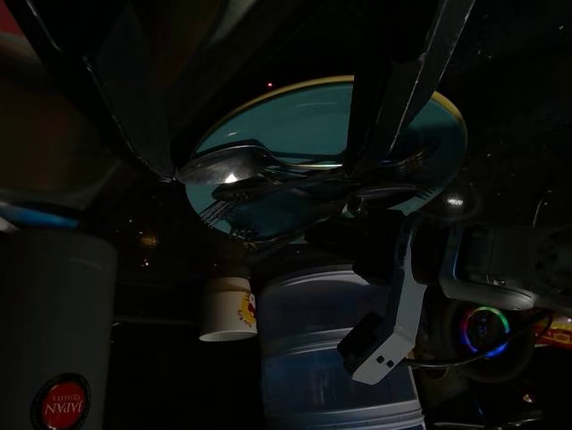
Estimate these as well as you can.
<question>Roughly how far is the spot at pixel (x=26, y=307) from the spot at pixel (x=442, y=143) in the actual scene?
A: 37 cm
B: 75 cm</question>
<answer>A</answer>
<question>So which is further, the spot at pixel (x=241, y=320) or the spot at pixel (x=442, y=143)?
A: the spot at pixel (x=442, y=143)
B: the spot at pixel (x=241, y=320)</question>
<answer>B</answer>
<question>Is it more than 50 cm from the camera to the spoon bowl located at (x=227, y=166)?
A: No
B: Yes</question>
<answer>A</answer>
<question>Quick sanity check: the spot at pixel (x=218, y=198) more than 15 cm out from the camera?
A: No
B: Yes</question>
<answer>B</answer>
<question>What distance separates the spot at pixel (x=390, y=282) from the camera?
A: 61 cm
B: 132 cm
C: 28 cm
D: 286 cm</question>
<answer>C</answer>
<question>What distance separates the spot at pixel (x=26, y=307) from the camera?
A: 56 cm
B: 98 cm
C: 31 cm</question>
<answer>C</answer>
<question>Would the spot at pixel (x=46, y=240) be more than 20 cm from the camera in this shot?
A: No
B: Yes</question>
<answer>B</answer>
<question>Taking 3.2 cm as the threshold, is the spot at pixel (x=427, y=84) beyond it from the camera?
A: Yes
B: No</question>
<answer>A</answer>
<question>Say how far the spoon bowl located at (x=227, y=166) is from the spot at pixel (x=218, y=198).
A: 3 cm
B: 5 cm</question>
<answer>B</answer>
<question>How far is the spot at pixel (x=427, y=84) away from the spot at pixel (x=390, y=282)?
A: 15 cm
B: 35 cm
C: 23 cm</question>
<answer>C</answer>
